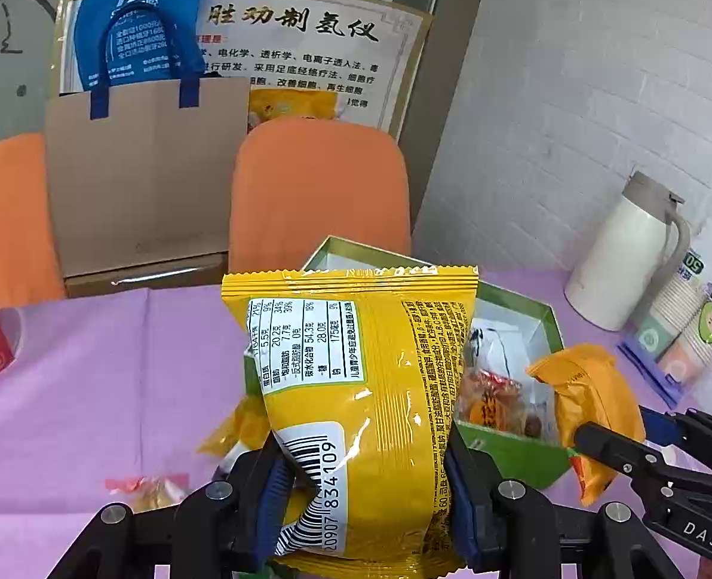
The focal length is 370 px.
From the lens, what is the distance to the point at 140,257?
2.226 feet

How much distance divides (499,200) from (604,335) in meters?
0.467

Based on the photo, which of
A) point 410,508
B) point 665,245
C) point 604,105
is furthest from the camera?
point 604,105

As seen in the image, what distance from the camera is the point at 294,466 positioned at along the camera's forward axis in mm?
87

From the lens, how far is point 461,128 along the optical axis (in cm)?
96.4

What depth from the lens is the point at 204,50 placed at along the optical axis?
2.322 ft

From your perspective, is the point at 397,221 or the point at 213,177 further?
the point at 397,221

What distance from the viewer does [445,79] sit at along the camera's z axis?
3.064ft

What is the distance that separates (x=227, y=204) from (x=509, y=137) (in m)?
0.674

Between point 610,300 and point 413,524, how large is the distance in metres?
0.569

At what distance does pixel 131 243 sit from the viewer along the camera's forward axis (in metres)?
0.655

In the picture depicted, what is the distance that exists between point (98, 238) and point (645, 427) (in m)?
0.859

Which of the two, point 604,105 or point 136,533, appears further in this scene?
point 604,105

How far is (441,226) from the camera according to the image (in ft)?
3.594

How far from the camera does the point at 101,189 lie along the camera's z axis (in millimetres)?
573

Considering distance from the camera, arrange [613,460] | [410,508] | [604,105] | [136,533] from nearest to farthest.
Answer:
[136,533] → [410,508] → [613,460] → [604,105]

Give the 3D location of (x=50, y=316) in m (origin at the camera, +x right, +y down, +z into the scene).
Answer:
(-0.355, 0.020, 0.318)

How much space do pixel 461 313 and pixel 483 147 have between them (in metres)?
0.926

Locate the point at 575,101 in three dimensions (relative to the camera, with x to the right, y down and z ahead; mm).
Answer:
(452, -409, 601)

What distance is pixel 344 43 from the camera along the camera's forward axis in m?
0.801

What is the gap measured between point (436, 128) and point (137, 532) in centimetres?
115.5

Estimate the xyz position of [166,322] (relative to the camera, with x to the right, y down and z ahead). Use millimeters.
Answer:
(-201, 32, 352)

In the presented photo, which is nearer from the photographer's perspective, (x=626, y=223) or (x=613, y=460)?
(x=613, y=460)
